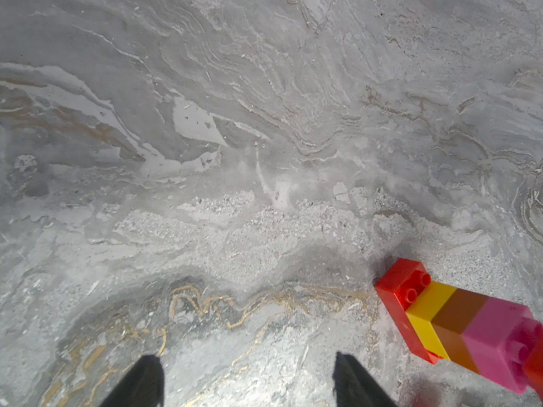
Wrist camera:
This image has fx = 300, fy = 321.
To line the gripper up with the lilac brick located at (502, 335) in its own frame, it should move 5.3 inches to the right and 1.7 inches down.
